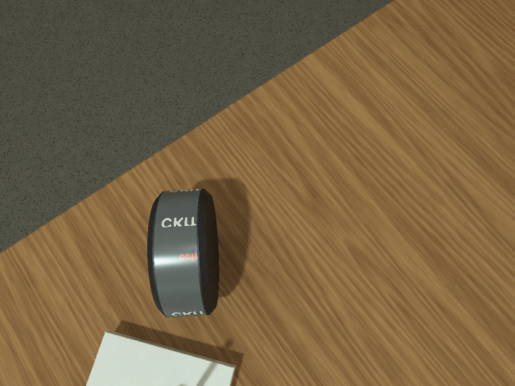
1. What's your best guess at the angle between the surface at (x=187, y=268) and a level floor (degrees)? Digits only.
23
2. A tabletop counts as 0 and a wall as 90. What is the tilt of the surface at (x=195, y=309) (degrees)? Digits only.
69
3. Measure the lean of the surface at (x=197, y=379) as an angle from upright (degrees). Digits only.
90
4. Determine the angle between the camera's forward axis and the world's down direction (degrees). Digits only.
19
